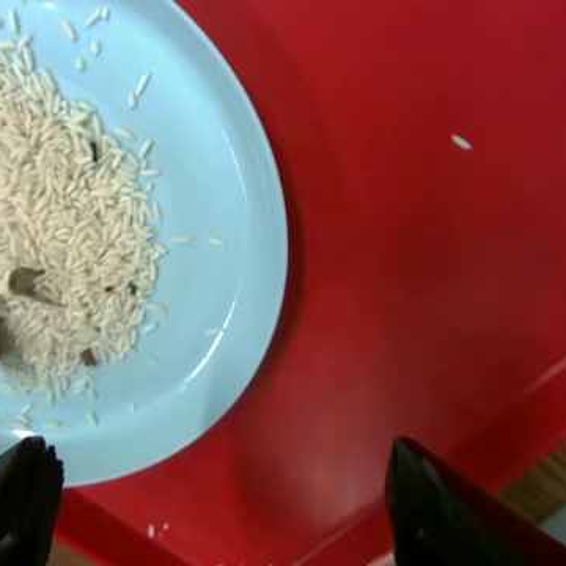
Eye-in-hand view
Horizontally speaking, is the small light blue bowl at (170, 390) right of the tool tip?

No.

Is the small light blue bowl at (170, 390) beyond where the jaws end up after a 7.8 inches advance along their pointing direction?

No.

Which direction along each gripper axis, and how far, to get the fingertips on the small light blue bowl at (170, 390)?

0.7 inches to the left, then 1.9 inches down, then 3.3 inches forward.

